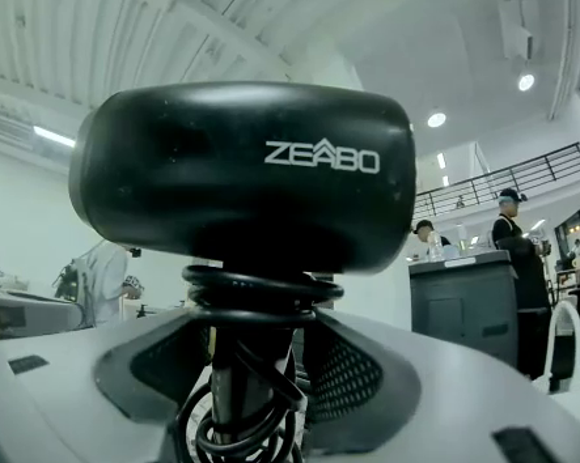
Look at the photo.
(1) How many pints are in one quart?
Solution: Two pints
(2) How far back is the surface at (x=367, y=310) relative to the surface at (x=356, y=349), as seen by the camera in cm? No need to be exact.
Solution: 53
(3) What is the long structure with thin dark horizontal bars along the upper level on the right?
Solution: A railing
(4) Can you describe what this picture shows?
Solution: A rounded black device with a cable wound beneath it sits on a pale machine body in a bright, high-ceilinged room, with people in the background.
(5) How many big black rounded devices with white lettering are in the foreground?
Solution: Just one
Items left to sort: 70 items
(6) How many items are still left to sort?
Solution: 70 items
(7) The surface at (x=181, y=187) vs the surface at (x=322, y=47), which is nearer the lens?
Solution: surface at (x=181, y=187)
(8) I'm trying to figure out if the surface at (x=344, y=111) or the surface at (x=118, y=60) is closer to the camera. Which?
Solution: surface at (x=344, y=111)
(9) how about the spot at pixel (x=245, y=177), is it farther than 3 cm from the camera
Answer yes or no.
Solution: Yes
